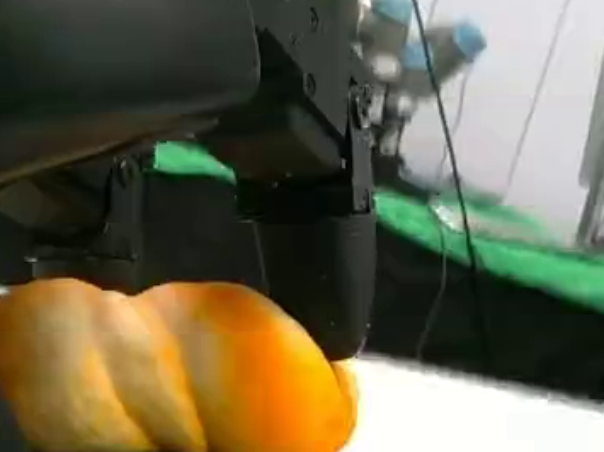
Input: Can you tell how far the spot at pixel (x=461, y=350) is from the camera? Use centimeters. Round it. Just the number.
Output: 84
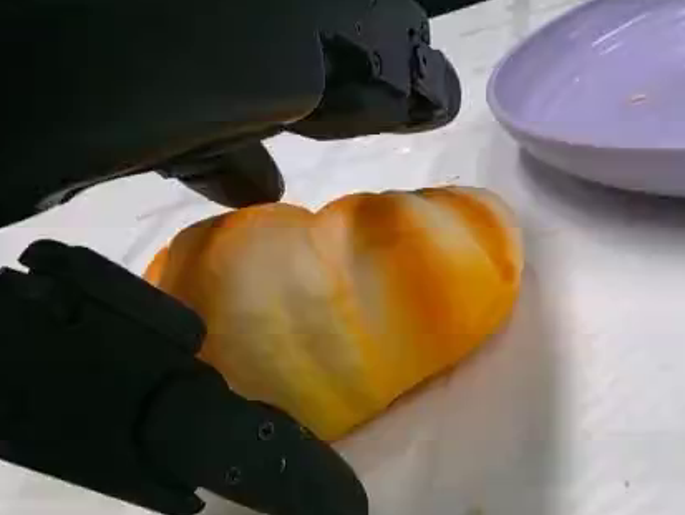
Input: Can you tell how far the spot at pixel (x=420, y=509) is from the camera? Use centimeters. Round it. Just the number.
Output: 13
